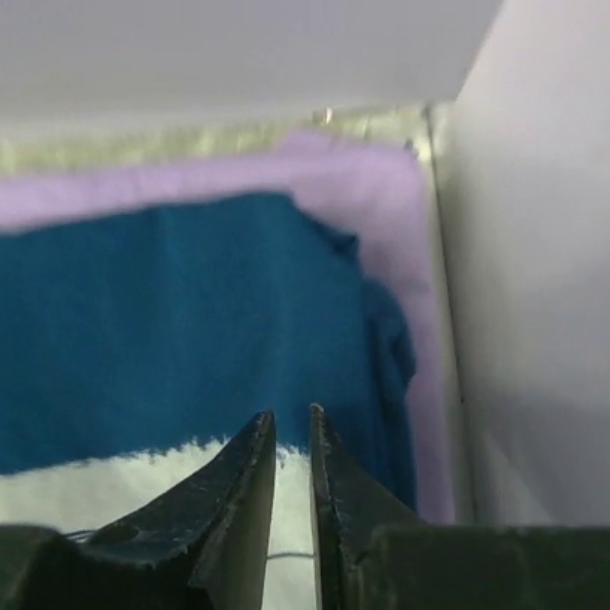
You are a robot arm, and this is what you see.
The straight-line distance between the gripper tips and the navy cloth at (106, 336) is 6.8 cm.
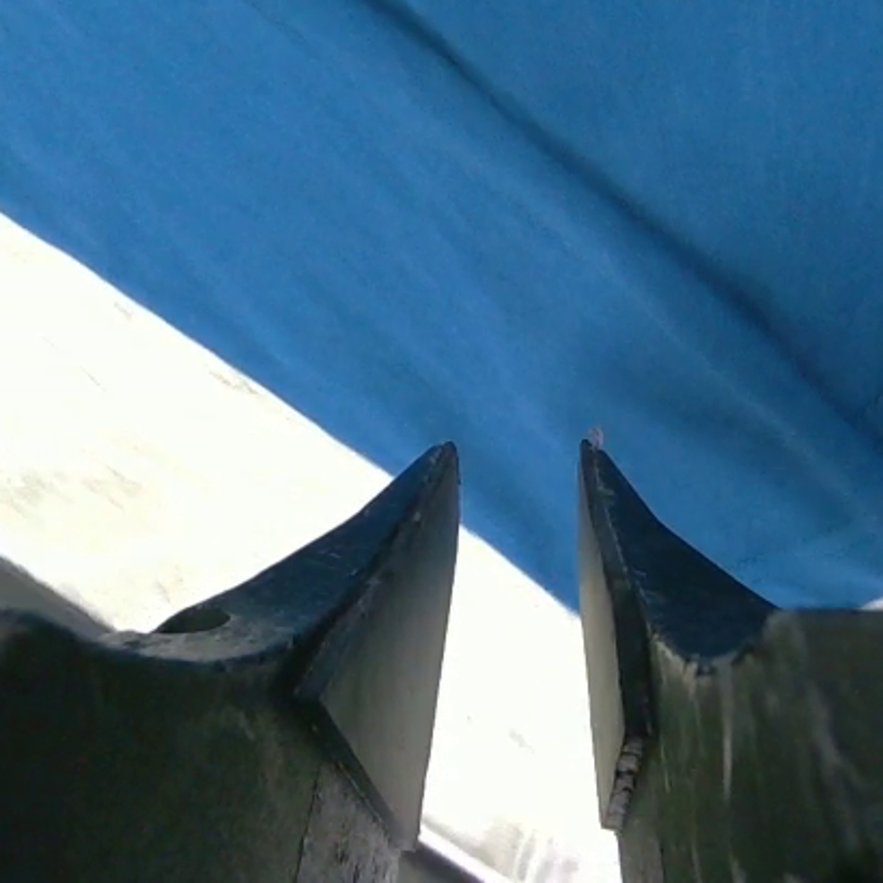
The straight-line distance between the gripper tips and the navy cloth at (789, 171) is 6.7 cm.
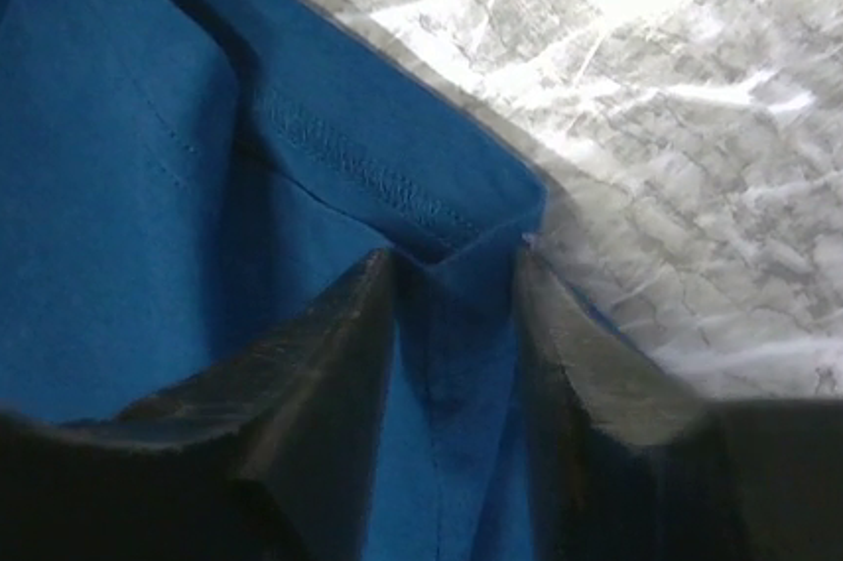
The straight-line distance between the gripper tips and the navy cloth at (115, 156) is 7.4 cm.
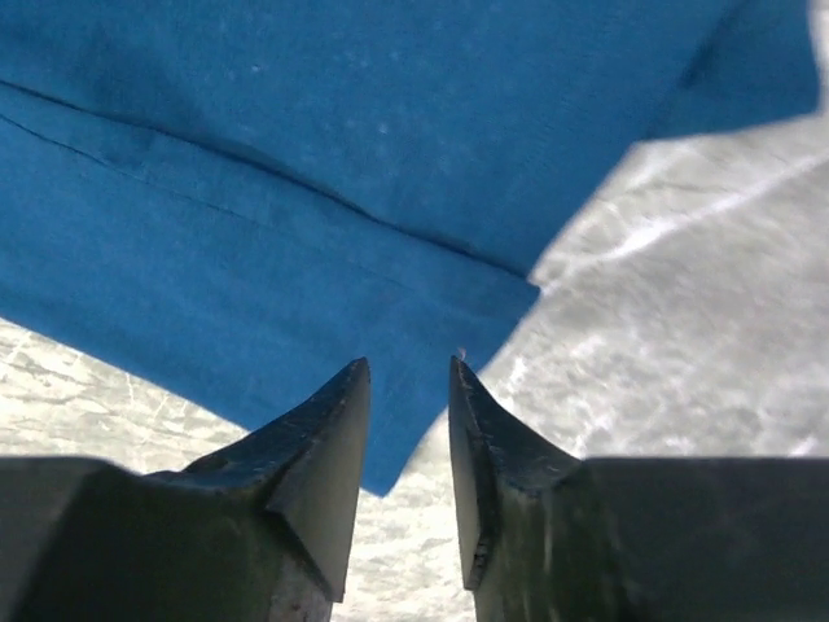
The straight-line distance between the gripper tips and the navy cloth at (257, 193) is 8.3 cm.
